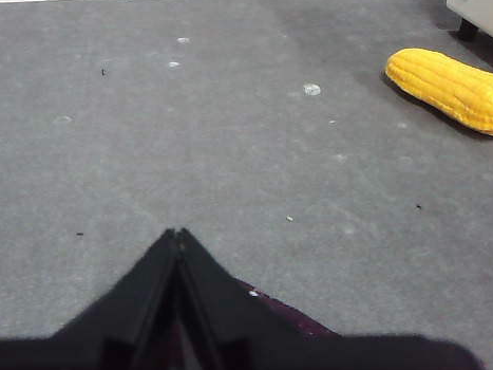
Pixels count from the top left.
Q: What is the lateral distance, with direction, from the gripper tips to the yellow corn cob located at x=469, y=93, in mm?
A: right 223
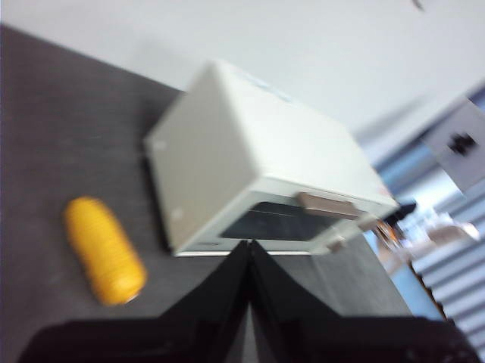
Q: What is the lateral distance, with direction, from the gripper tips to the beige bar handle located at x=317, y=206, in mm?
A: right 84
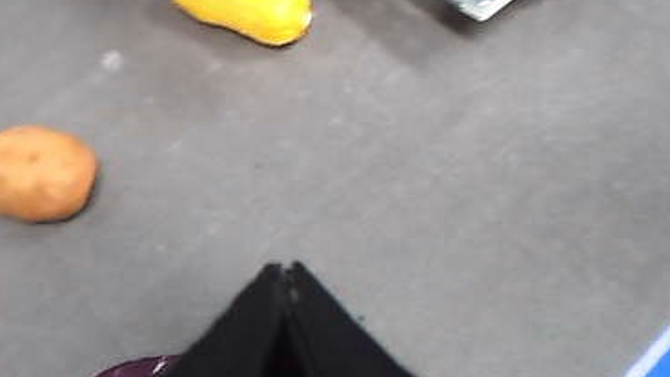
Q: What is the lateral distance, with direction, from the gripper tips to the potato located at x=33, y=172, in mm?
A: left 163
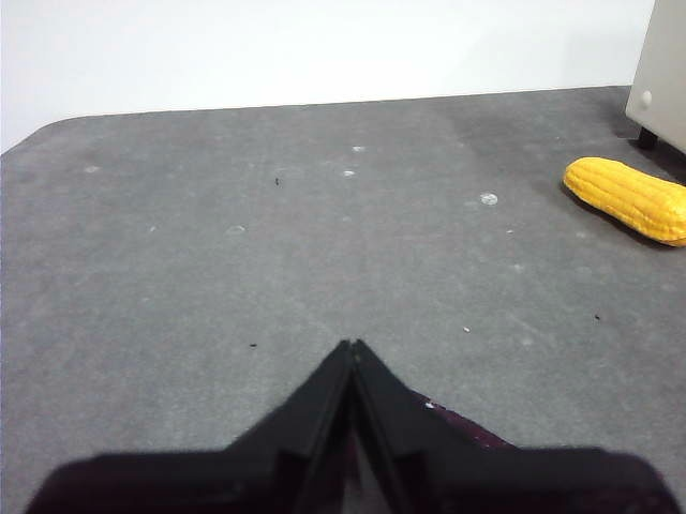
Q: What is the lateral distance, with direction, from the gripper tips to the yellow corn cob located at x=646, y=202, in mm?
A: right 222
